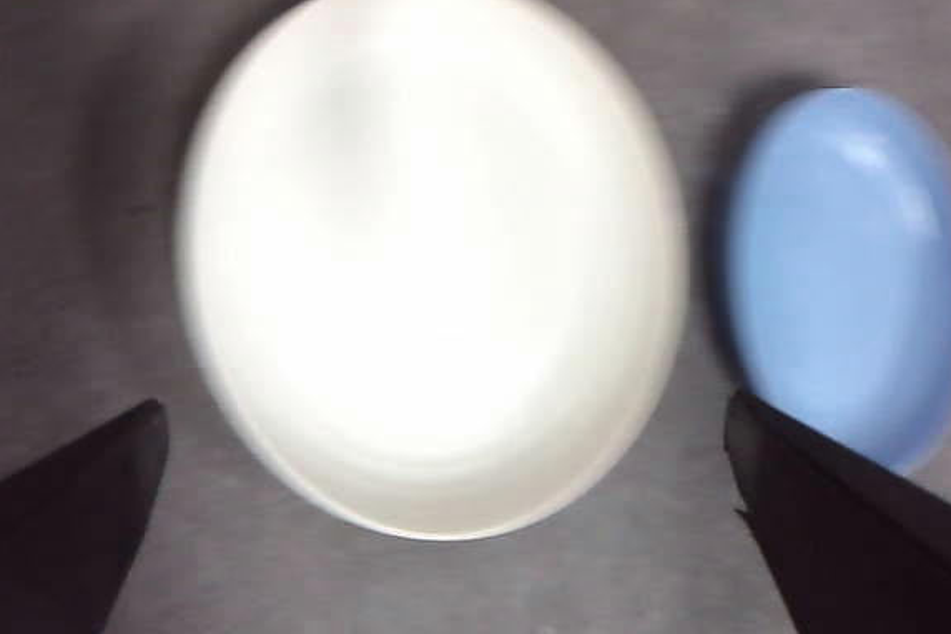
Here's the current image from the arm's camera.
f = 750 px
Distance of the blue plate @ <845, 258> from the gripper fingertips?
Looks like 35.4 centimeters.

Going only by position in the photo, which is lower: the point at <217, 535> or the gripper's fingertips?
In the photo, the point at <217, 535> appears lower than the gripper's fingertips.

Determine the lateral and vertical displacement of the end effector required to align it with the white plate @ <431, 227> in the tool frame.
It's 0.8 centimeters left and 2.8 centimeters down in the gripper's frame.

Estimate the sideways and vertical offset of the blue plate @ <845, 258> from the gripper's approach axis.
The in-plane displacement from the gripper axis to the blue plate @ <845, 258> amounts to 21.1 centimeters right and 8.3 centimeters down.

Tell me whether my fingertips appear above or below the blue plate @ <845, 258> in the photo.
The fingertips appear below the blue plate @ <845, 258> in the photo.

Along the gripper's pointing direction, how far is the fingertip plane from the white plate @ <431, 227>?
Roughly 17.0 centimeters ahead of the tips.

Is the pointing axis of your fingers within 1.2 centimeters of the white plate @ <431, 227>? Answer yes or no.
no

